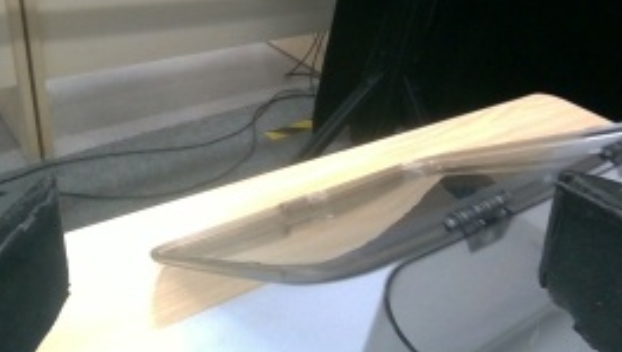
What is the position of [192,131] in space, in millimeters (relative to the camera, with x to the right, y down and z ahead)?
(-383, -145, 1621)

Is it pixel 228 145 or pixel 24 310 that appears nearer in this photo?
pixel 24 310

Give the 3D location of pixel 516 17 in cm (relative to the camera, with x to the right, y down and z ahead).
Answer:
(50.6, -39.6, 132.9)

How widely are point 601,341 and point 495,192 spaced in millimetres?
104

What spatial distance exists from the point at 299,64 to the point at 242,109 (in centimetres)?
45.8

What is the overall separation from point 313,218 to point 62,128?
54.12 inches

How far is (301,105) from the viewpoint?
6.229 feet

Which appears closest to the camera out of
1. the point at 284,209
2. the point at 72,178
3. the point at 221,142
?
the point at 284,209

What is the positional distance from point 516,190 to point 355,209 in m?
0.183

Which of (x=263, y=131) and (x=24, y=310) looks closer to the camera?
(x=24, y=310)

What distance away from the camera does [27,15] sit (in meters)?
1.112

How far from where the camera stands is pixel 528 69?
4.368 ft

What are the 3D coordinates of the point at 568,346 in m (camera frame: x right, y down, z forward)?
(0.125, 0.083, 0.269)

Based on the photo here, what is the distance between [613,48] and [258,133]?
97.8 cm

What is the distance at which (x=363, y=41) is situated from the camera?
1409 millimetres

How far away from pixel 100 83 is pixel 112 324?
168.8cm

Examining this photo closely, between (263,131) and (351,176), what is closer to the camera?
(351,176)

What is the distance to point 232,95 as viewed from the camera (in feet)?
6.094

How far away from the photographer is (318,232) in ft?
1.079

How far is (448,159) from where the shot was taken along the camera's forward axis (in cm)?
44.6

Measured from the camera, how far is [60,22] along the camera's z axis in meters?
1.177

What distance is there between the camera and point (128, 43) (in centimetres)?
133.2

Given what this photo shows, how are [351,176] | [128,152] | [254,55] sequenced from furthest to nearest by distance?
[254,55] > [128,152] > [351,176]
